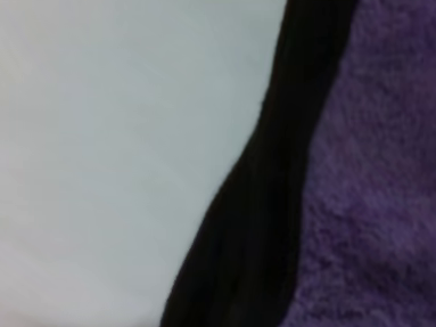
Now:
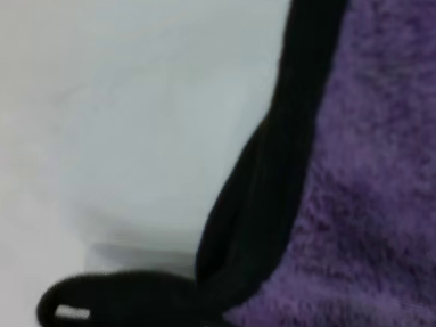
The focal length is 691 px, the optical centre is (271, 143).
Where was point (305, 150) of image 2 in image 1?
moved
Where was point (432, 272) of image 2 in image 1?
moved
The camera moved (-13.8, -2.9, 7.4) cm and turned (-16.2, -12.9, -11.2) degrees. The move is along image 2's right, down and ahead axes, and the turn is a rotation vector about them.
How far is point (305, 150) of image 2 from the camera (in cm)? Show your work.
Same point in image 1: it moved, so can't triangulate
Depth ≈ 13.3 cm
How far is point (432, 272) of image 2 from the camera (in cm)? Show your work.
Same point in image 1: it moved, so can't triangulate
Depth ≈ 13.4 cm
